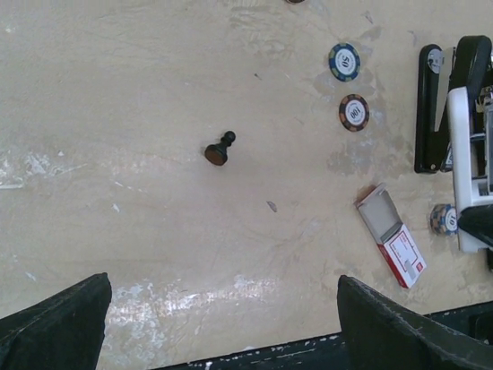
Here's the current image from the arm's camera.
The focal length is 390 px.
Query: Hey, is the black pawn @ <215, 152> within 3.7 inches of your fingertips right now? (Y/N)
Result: N
